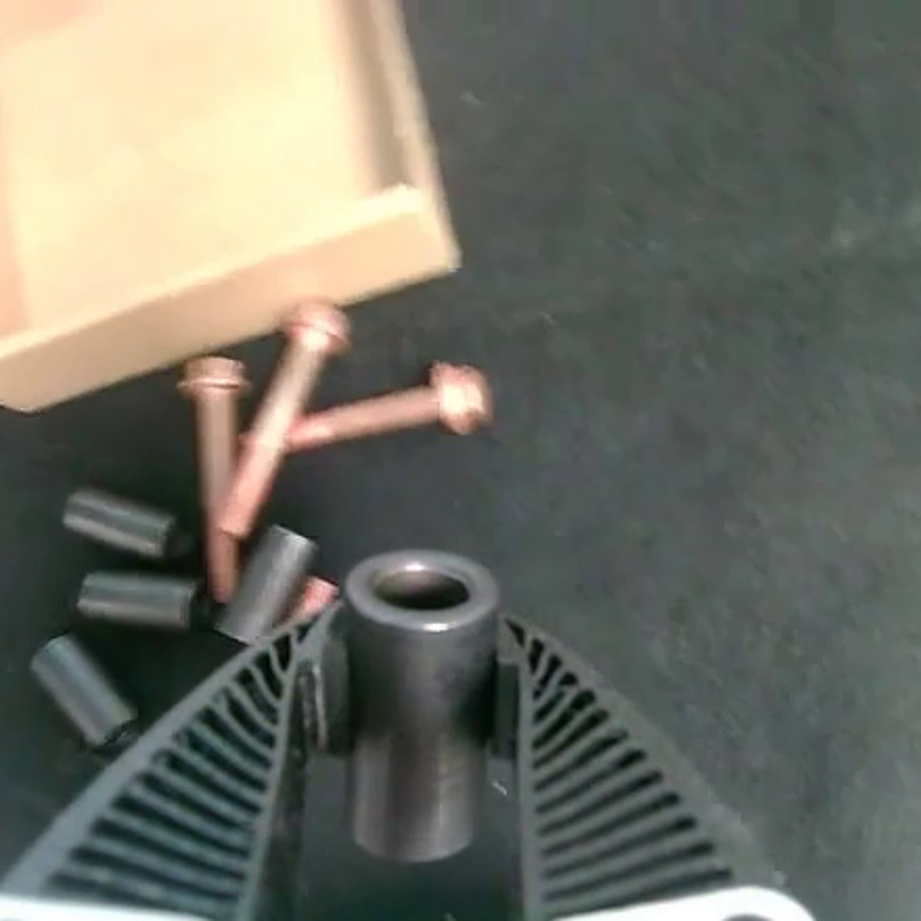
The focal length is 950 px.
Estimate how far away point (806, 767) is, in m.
0.241
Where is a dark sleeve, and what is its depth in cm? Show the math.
Location: (419, 710)
Edges: (420, 551), (420, 861)
Span in the image = 861 - 551 = 310 px
True span ~ 4.4 cm
Distance = focal length * true span / span in the image = 950 * 4.4 / 310 = 13.5 cm
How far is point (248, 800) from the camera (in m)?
0.096
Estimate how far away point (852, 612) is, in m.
0.247
